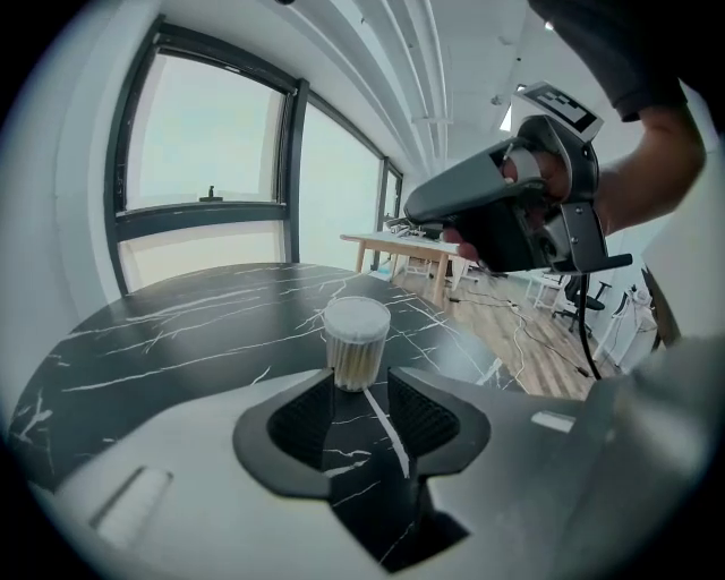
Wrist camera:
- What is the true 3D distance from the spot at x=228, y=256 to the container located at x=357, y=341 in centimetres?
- 97 centimeters
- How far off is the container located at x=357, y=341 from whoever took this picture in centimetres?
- 12 centimeters
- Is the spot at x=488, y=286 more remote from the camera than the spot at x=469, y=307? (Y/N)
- Y
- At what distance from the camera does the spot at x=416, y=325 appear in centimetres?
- 26 centimeters
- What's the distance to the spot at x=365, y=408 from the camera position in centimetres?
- 13 centimeters
